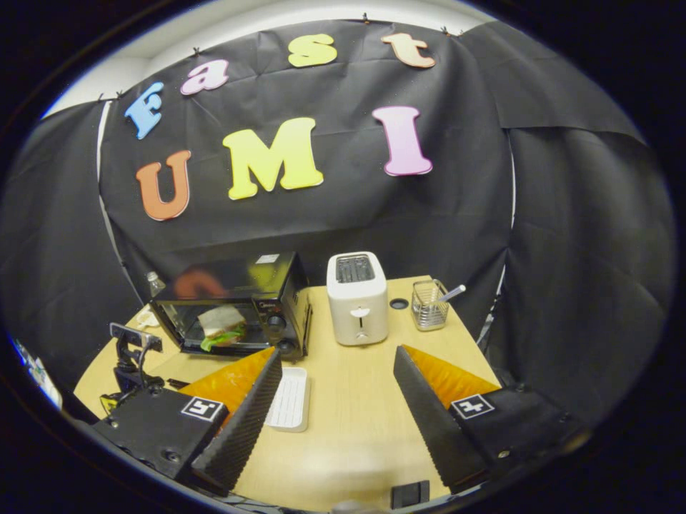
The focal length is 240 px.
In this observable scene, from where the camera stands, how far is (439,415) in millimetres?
64

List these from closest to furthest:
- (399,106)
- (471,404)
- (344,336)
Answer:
(471,404) < (344,336) < (399,106)

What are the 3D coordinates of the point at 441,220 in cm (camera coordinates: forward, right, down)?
(74.1, 34.5, -14.4)

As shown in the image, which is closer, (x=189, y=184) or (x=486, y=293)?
(x=189, y=184)

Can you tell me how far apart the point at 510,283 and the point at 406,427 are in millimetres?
800

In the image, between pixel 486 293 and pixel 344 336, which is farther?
pixel 486 293

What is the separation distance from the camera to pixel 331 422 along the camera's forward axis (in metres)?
0.278

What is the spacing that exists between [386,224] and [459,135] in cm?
47.3

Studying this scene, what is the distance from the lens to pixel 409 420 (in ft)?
0.867

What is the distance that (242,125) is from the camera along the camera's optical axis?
0.638 meters

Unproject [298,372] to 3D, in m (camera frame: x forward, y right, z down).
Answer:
(0.367, -0.080, 0.242)

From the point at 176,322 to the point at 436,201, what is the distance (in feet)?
2.840

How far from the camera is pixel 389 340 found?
1.517ft

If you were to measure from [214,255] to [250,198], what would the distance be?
0.964ft

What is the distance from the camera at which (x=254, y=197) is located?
0.733 meters

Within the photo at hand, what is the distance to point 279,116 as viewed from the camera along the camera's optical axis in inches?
24.86

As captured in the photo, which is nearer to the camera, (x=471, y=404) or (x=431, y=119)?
(x=471, y=404)

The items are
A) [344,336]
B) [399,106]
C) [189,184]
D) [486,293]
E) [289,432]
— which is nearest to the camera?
[289,432]

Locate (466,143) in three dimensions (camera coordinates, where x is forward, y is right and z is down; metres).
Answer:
(0.632, 0.445, -0.457)

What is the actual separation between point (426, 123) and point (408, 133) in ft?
0.276

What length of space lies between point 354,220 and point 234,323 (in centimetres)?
51.2

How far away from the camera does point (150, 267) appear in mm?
799

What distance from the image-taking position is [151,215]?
71.1cm
